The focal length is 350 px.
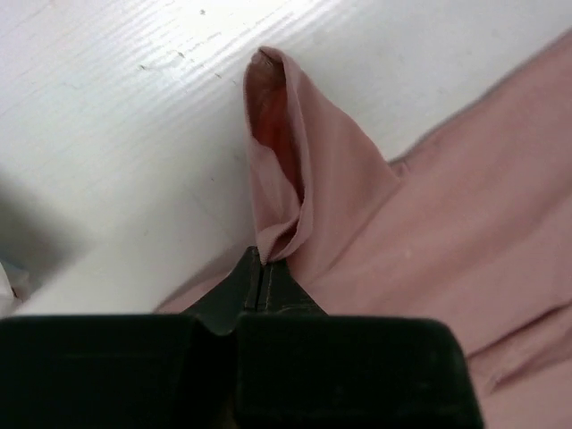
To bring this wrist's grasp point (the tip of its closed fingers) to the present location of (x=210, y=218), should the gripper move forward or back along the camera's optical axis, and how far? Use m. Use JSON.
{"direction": "forward", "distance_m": 0.045}

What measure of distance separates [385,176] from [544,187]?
3.71 inches

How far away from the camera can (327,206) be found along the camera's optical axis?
175 millimetres

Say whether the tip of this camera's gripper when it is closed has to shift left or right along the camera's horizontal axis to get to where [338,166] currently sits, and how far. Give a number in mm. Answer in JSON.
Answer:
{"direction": "right", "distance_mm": 34}

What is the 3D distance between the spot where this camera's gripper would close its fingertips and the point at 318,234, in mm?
39

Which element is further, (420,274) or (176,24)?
(420,274)

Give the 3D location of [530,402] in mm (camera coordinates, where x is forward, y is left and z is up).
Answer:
(263, -190, -140)

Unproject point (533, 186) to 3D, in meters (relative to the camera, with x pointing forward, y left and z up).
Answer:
(0.195, -0.142, 0.018)

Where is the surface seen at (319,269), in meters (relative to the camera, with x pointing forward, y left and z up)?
(0.195, -0.022, -0.029)

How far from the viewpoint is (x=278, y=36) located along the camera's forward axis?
158 millimetres

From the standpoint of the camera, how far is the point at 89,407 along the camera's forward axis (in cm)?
3.0

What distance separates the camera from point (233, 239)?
0.659 feet

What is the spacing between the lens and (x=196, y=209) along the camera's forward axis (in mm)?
192

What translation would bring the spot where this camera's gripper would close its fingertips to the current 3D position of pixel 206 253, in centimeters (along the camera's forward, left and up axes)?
(5.5, 3.7, -0.4)

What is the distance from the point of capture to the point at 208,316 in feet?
0.255

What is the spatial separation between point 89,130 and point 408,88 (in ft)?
0.519

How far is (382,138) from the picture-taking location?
18.2 centimetres

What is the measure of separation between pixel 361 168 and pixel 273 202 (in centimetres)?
5.2

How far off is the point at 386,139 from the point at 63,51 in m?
0.159

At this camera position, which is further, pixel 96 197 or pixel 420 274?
pixel 420 274

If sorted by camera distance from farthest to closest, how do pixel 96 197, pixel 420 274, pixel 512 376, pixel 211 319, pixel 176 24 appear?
pixel 512 376
pixel 420 274
pixel 96 197
pixel 176 24
pixel 211 319

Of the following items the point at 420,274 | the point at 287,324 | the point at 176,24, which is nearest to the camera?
the point at 287,324

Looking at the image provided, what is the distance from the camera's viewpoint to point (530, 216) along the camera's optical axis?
0.663 ft

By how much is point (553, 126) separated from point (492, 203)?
0.159ft

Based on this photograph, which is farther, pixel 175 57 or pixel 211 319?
pixel 175 57

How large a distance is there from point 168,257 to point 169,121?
0.078 m

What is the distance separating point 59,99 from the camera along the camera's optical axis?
0.537 feet
